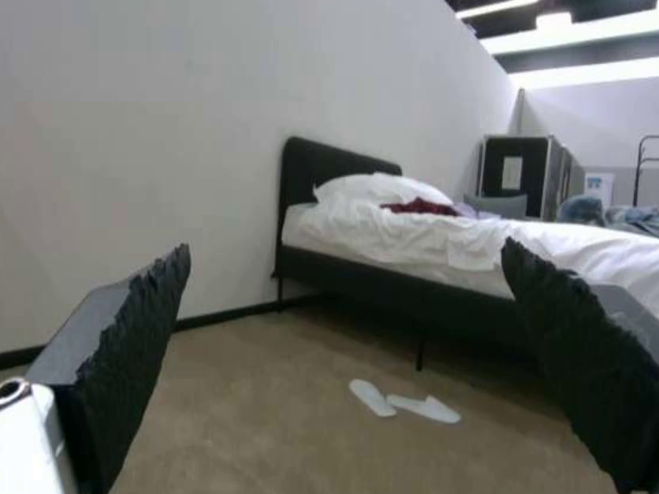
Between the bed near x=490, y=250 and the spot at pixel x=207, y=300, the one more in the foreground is the bed near x=490, y=250.
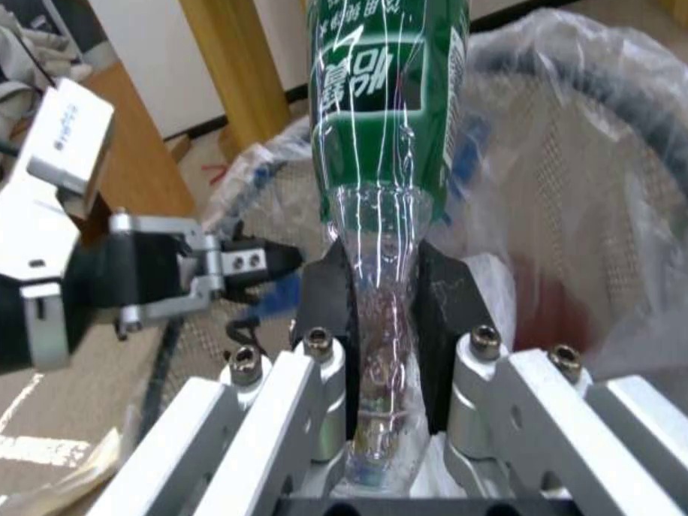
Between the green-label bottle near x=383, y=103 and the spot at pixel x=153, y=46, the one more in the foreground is the green-label bottle near x=383, y=103.
